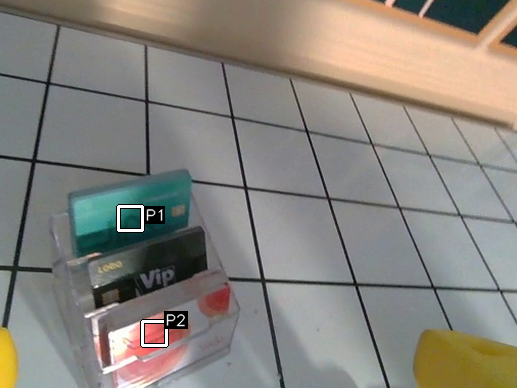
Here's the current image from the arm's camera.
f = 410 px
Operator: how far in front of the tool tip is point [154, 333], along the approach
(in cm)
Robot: 12.0
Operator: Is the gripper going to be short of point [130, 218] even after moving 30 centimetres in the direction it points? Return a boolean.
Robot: False
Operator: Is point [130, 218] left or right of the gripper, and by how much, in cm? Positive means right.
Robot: -5.6
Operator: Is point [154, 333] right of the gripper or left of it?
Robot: left
